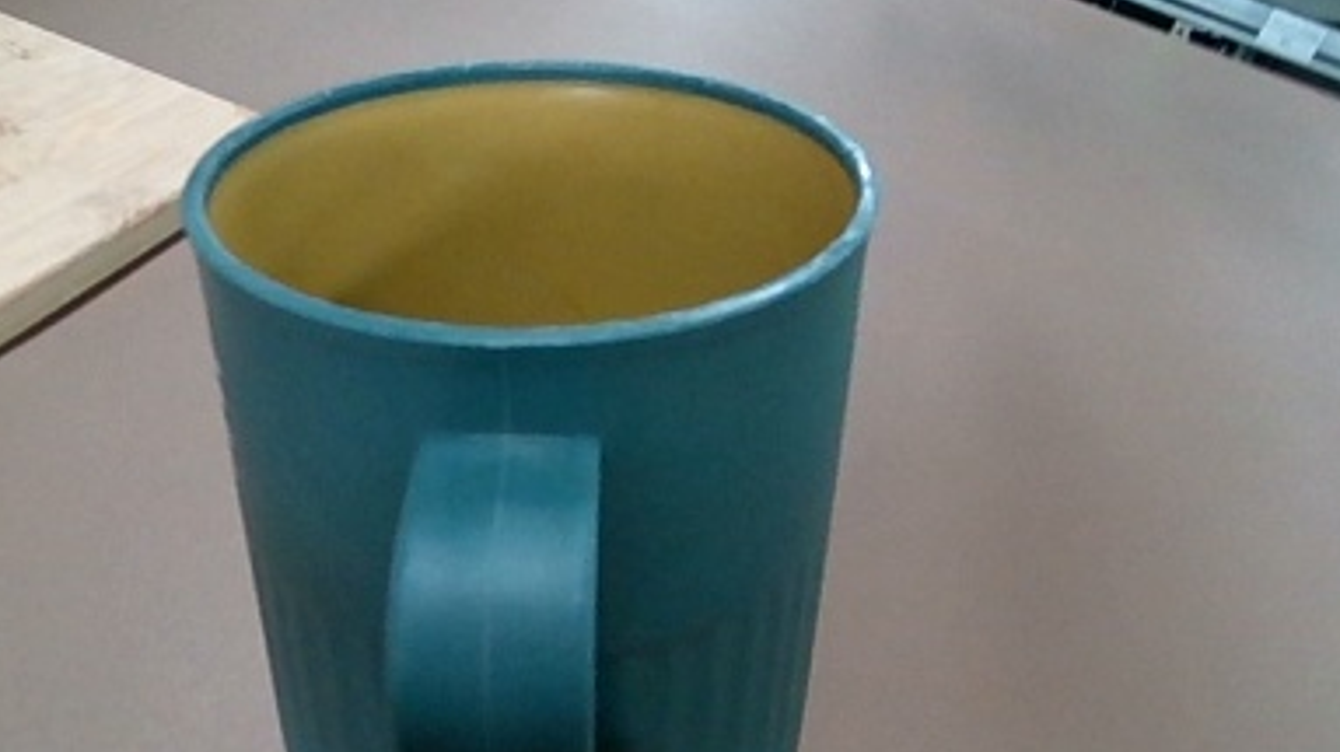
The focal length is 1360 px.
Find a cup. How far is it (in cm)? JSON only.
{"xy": [638, 362], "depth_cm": 12.2}
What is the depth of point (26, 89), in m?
0.450
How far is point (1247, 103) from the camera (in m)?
1.156
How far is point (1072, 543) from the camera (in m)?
0.433
